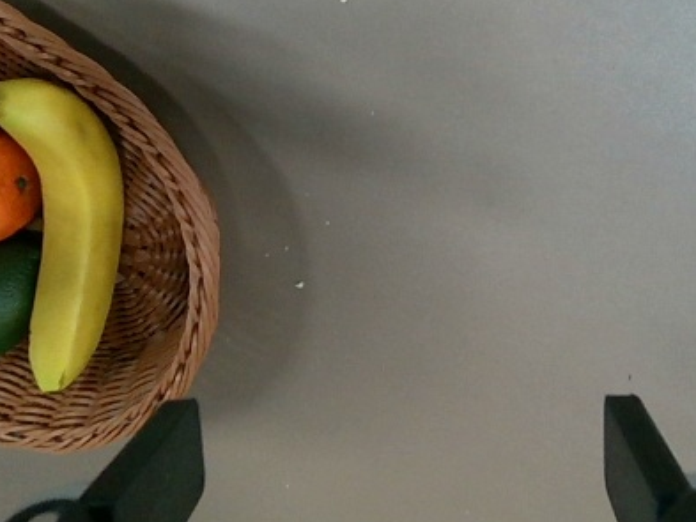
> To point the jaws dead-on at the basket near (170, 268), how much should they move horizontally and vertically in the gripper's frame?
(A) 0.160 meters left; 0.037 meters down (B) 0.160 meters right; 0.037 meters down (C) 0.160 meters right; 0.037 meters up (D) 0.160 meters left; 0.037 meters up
A
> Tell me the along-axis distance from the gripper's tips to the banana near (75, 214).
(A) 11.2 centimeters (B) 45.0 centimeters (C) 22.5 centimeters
C
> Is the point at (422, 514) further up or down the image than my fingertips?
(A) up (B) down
B
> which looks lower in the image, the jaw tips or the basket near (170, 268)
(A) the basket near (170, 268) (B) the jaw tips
B
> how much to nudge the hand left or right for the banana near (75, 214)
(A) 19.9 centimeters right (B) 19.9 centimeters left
B
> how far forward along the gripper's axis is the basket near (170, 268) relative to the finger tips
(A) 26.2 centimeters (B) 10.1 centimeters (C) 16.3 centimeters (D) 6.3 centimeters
A
